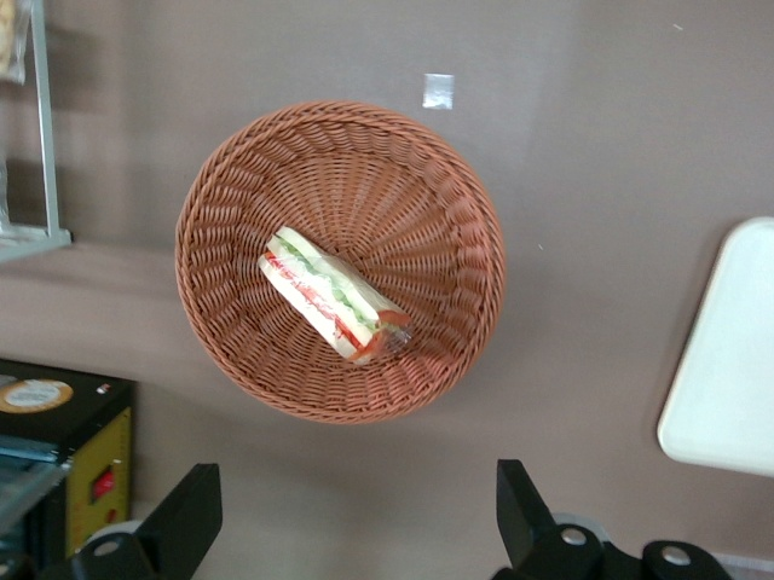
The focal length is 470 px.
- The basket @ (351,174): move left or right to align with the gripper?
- Right
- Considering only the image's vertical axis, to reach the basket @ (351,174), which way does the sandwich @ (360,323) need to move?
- Up
